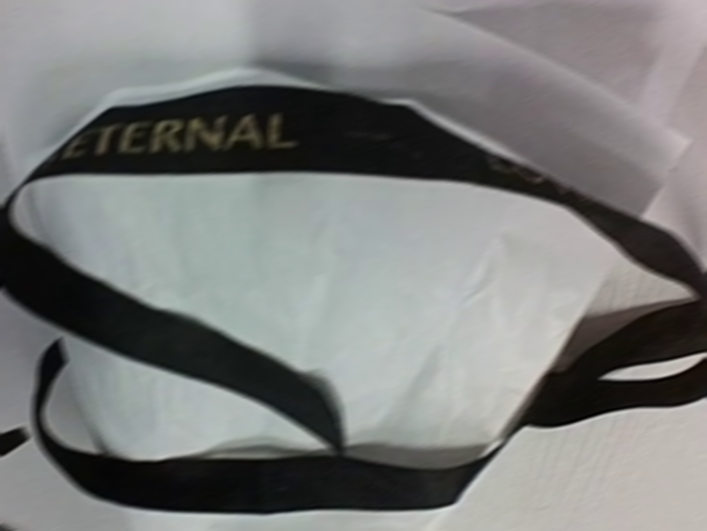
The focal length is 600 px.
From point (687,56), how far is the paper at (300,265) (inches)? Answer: Roughly 6.3 inches in a straight line.
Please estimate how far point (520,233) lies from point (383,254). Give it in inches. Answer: It's about 1.6 inches.
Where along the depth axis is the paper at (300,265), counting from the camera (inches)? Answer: Estimated at 7.3 inches.
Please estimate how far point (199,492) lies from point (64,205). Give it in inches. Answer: About 5.3 inches apart.
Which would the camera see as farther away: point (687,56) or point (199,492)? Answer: point (199,492)
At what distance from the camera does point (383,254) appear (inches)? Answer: About 7.1 inches.
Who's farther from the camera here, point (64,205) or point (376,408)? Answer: Point (376,408) is more distant.
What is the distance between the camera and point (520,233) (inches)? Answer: Its depth is about 6.8 inches.
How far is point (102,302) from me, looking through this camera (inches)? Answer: Looks like 7.6 inches.
